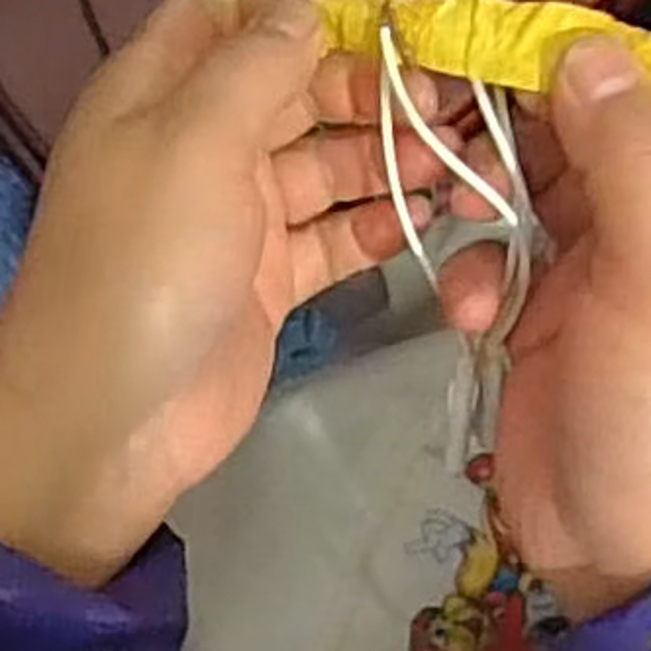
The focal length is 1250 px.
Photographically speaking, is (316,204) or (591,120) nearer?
(591,120)

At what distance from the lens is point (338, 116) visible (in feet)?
0.980

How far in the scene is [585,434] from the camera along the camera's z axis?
24.9 cm

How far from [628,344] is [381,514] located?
163mm

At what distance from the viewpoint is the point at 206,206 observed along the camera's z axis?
245mm

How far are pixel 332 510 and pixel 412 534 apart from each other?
0.028 meters

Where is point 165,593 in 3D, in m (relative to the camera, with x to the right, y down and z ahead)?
(-0.036, 0.061, 0.280)

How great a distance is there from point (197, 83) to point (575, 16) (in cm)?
7.9

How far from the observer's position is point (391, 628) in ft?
1.206

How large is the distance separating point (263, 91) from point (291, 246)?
0.057m

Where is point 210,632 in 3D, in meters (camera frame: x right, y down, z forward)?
(-0.033, 0.087, 0.352)

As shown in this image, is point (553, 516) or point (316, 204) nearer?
point (553, 516)

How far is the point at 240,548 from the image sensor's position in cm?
37.4

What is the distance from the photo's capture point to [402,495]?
0.398 meters

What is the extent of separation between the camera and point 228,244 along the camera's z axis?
0.814 feet

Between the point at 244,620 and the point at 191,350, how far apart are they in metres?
0.134

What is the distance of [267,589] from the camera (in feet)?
1.196

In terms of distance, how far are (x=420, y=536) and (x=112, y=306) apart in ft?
0.594

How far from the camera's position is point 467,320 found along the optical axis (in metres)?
0.273

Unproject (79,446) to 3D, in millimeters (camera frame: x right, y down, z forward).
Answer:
(-49, 24, 243)
